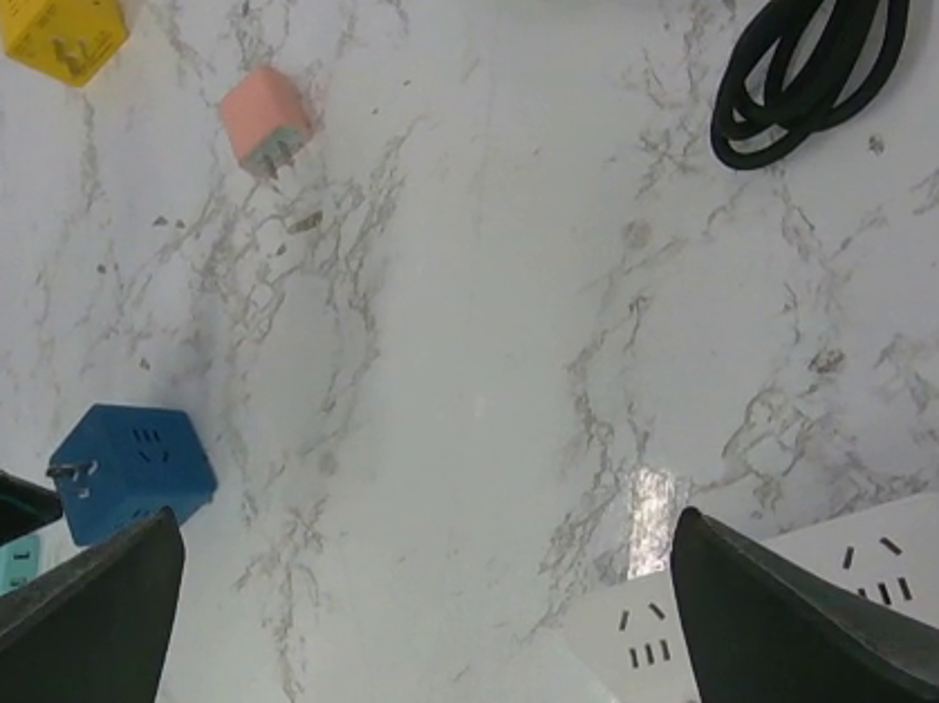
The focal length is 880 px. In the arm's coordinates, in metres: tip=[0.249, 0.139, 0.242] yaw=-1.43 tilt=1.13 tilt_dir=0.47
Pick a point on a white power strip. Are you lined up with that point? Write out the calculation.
White power strip: pixel (915, 556)
Going straight down, the gripper lands at: (764, 541)
Gap right in the picture: about 0.055 m
Gap up in the picture: about -0.006 m
Picture right, in the arm's axes = (cos(yaw), sin(yaw)) = (cos(-1.43), sin(-1.43)) = (0.140, -0.990)
Picture up, in the arm's axes = (-sin(yaw), cos(yaw)) = (0.990, 0.140)
Move = gap right * picture right + gap up * picture up = 0.055 * (0.140, -0.990) + (-0.006) * (0.990, 0.140) = (0.002, -0.055) m
New position = tip + move = (0.249, 0.139) + (0.002, -0.055) = (0.251, 0.084) m
Length of the move = sqrt(0.002^2 + (-0.055)^2) = 0.055 m
Lined up (within 0.02 m)? 0.055 >= 0.02, so no
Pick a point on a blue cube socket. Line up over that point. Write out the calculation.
Blue cube socket: pixel (128, 464)
Going straight down, the gripper lands at: (764, 541)
Gap right in the picture: about -0.310 m
Gap up in the picture: about 0.043 m
Picture right, in the arm's axes = (cos(yaw), sin(yaw)) = (cos(-1.43), sin(-1.43)) = (0.140, -0.990)
Picture up, in the arm's axes = (-sin(yaw), cos(yaw)) = (0.990, 0.140)
Move = gap right * picture right + gap up * picture up = -0.310 * (0.140, -0.990) + 0.043 * (0.990, 0.140) = (-0.001, 0.313) m
New position = tip + move = (0.249, 0.139) + (-0.001, 0.313) = (0.248, 0.452) m
Length of the move = sqrt((-0.001)^2 + 0.313^2) = 0.313 m
Lined up already (within 0.02 m)? 0.313 >= 0.02, so no
